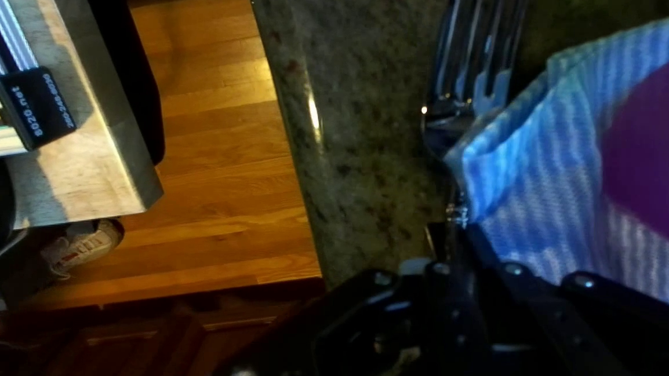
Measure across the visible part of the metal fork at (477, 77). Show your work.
Real size ≈ 3.0 cm
Edges: (433, 68), (508, 84)
Apparent size = sqrt((508 - 433)^2 + (84 - 68)^2) = 77 px
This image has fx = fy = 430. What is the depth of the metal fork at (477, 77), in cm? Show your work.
Distance = focal length * real size / apparent size = 430 * 3.0 / 77 = 16.8 cm
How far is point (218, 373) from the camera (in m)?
0.087
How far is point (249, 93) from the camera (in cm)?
110.6
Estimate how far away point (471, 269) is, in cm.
14.6
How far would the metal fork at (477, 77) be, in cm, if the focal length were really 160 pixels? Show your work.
Distance = focal length * real size / apparent size = 160 * 3.0 / 77 = 6.2 cm
